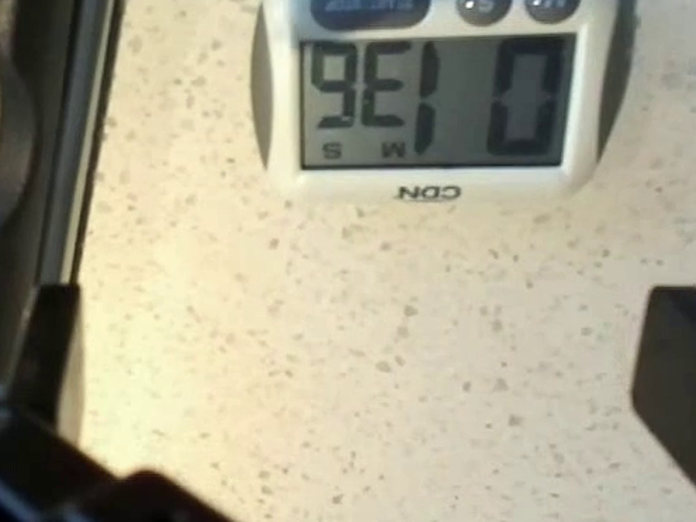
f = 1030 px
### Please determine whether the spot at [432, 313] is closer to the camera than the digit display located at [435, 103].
No

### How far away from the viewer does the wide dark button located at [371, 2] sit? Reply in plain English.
Along the camera's viewing axis, the wide dark button located at [371, 2] is 23.3 centimeters out.

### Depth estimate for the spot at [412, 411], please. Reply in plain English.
In camera coordinates, the spot at [412, 411] has a depth of 31.6 centimeters.

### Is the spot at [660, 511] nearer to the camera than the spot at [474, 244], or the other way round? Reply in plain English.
Of the spot at [474, 244] and the spot at [660, 511], the shallower in depth is the spot at [474, 244].

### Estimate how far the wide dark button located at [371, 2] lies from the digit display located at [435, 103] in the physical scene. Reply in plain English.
The digit display located at [435, 103] and the wide dark button located at [371, 2] are 2.9 centimeters apart.

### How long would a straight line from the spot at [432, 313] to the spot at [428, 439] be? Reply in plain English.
The real-world distance between the spot at [432, 313] and the spot at [428, 439] is approximately 4.6 centimeters.

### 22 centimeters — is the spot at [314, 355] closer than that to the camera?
No

